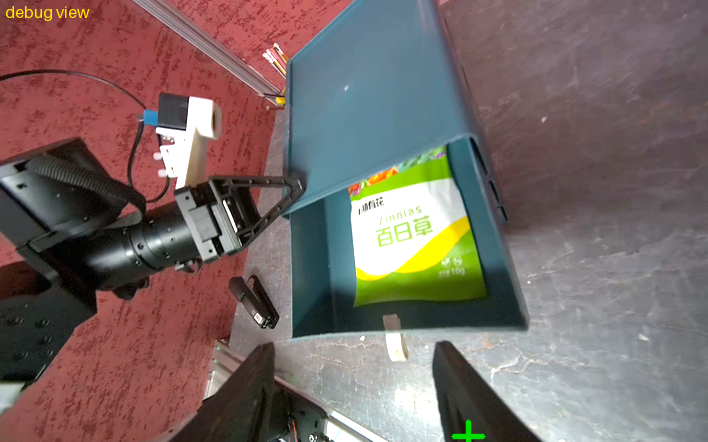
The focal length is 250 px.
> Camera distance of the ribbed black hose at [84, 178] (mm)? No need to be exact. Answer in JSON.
{"value_mm": 194}
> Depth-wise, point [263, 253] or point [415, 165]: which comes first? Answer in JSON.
{"value": "point [415, 165]"}
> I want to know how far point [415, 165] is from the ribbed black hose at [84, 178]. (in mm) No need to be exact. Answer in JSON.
{"value_mm": 274}
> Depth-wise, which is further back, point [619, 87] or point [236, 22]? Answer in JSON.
{"value": "point [236, 22]"}
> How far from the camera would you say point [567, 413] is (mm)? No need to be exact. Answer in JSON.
{"value_mm": 254}
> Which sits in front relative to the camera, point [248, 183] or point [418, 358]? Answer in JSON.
{"value": "point [248, 183]"}
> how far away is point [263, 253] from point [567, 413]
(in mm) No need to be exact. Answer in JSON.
{"value_mm": 606}
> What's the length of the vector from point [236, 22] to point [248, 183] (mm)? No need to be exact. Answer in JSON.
{"value_mm": 624}
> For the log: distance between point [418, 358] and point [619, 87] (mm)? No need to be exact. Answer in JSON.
{"value_mm": 400}
